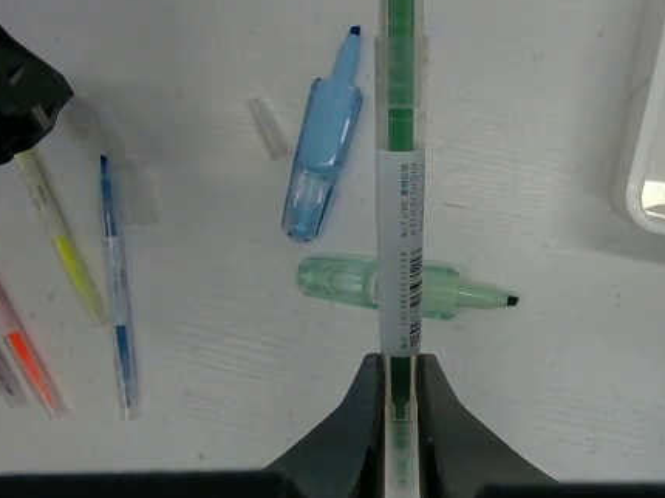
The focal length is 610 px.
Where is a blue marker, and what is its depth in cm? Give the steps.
Location: (322, 156)
Edges: (300, 240), (353, 27)
Apparent size = sqrt((353 - 300)^2 + (240 - 27)^2) = 219 px
Real size ≈ 11.3 cm
Distance = focal length * real size / apparent size = 610 * 11.3 / 219 = 31.5 cm
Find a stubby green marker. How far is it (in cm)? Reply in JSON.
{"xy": [344, 283], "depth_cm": 31.5}
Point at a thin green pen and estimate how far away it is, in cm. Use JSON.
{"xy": [398, 133], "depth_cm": 11.7}
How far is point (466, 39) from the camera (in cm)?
31.4
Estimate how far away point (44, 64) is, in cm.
29.9
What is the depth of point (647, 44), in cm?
28.5
